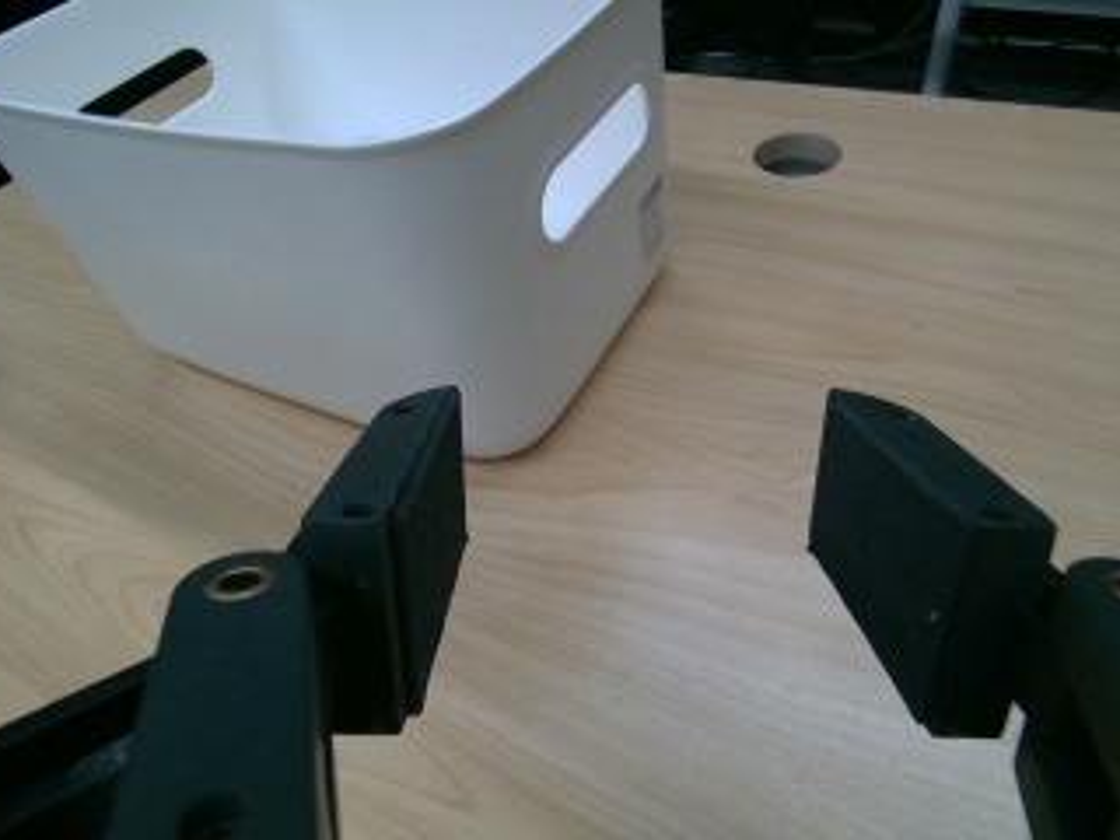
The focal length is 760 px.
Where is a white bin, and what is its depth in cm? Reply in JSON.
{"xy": [372, 236], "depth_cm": 22.7}
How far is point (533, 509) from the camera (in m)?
0.297
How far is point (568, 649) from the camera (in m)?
0.256
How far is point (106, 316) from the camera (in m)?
0.432
